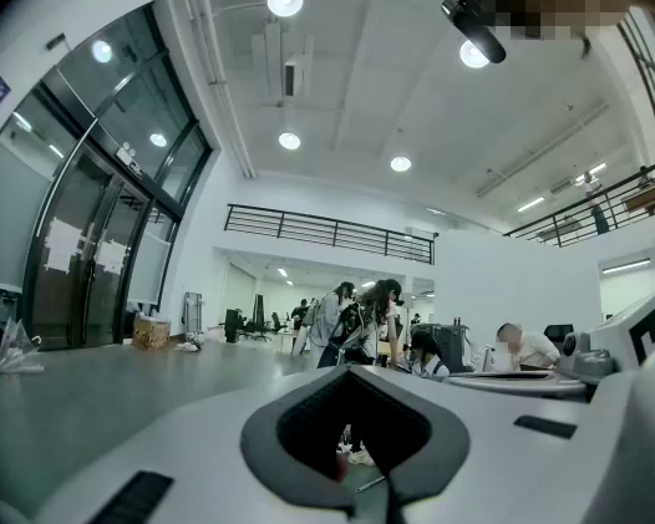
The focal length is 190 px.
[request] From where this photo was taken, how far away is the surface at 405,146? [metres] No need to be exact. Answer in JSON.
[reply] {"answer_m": 5.0}
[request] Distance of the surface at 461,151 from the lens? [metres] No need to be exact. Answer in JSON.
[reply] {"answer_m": 4.5}
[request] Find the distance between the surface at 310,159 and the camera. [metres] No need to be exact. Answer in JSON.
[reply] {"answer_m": 5.4}
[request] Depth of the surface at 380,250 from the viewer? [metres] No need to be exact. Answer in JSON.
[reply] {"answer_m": 5.2}
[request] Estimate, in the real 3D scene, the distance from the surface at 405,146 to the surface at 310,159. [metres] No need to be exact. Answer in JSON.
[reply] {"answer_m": 2.9}
